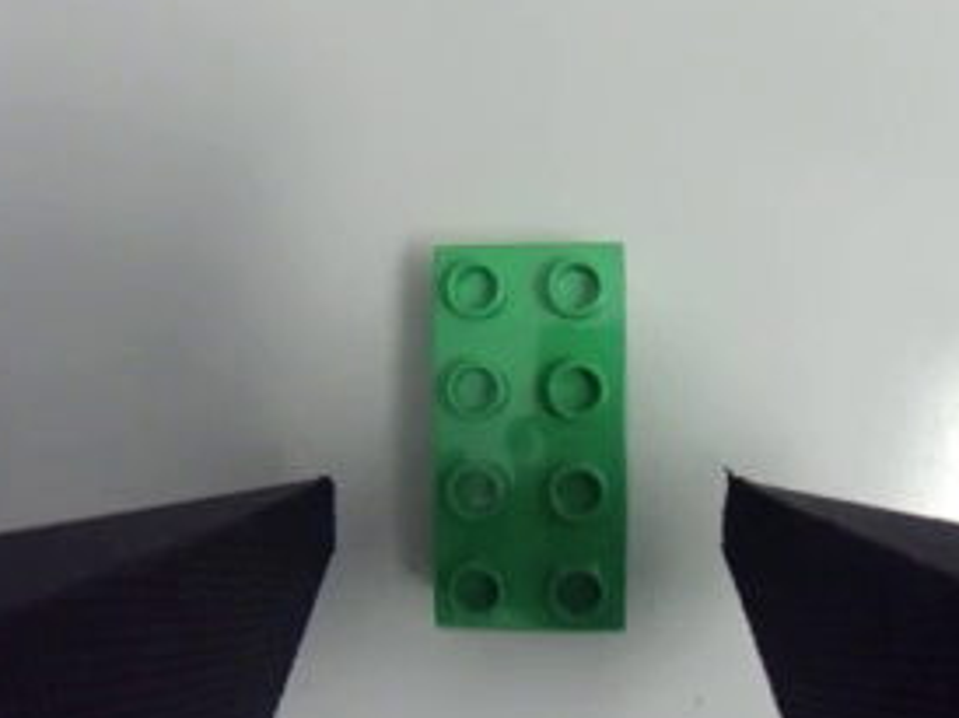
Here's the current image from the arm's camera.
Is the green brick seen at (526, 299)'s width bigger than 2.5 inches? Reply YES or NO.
NO

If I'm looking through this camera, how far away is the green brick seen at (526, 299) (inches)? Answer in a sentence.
From where the picture was taken, the green brick seen at (526, 299) is about 5 inches away.

